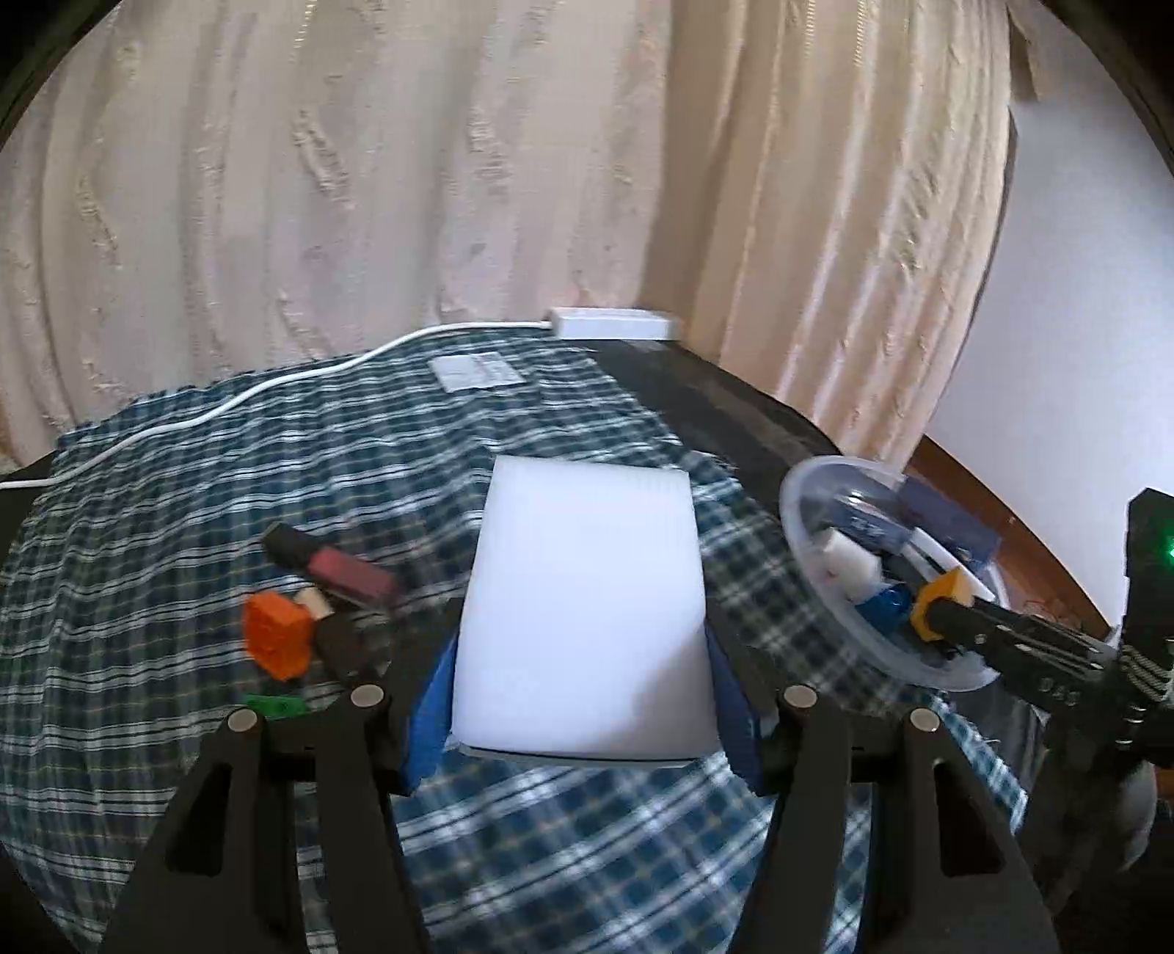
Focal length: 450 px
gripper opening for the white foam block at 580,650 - 5.8 centimetres.
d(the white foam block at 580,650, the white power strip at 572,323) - 48.3 centimetres.
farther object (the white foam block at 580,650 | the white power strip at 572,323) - The white power strip.
